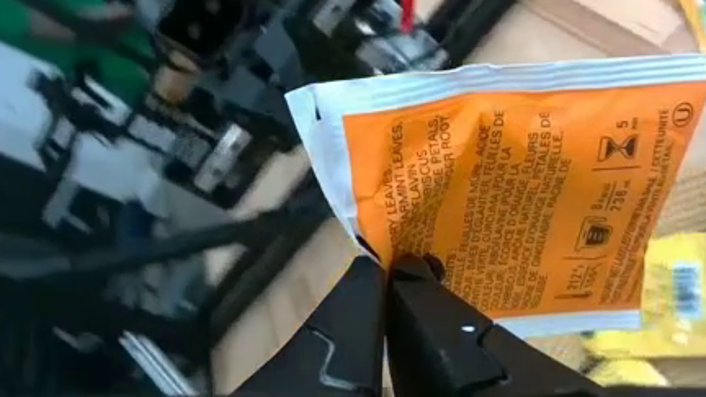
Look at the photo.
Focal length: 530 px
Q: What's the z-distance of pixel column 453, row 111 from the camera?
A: 98 millimetres or so.
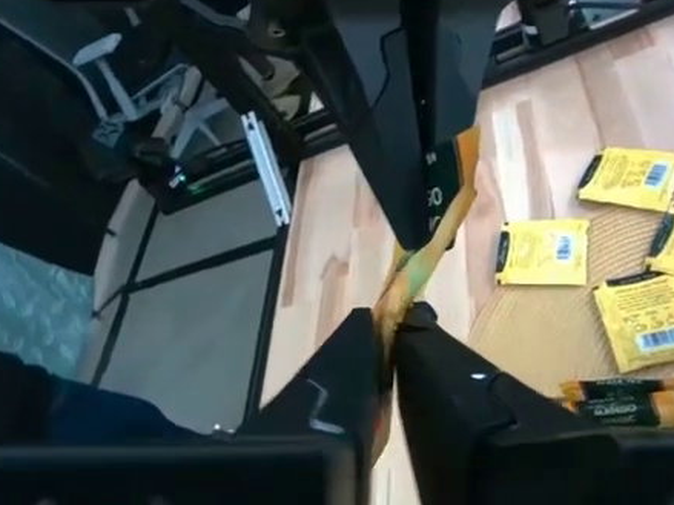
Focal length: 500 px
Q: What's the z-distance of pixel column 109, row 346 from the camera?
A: 2255 millimetres or so.
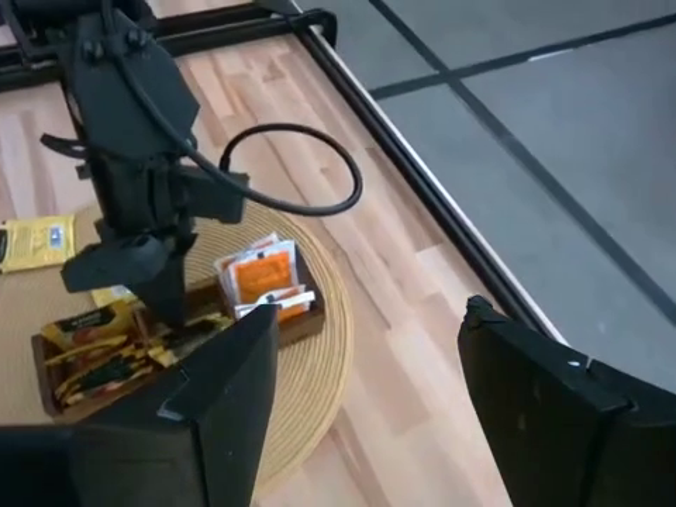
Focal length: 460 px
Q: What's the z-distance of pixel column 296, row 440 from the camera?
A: 415 millimetres or so.
